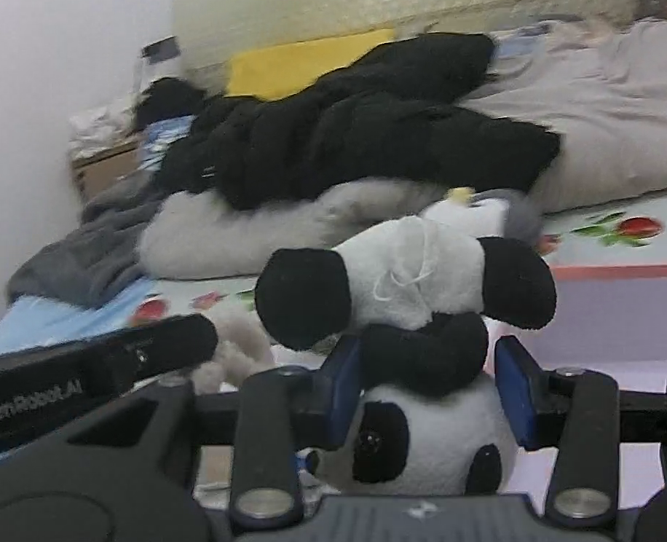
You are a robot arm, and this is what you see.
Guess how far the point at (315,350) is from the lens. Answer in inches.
Approx. 6.9 in

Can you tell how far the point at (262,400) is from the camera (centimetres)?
Approx. 9.7 cm

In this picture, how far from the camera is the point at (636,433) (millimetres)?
Approx. 88 mm

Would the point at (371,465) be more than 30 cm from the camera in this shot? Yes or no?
No

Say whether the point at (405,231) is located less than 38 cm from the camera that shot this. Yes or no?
Yes

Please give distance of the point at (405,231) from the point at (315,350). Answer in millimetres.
Approx. 48 mm

